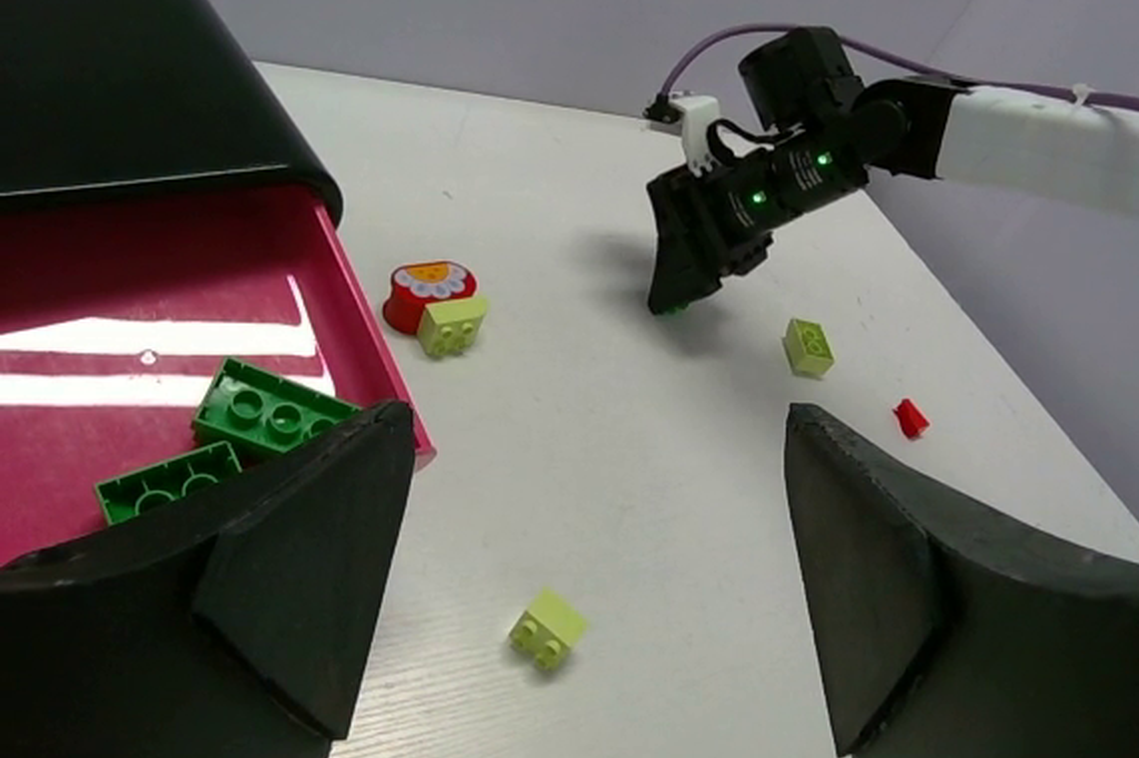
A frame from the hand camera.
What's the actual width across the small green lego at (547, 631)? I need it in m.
0.030 m
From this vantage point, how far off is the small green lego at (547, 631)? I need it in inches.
That's 16.3 in.
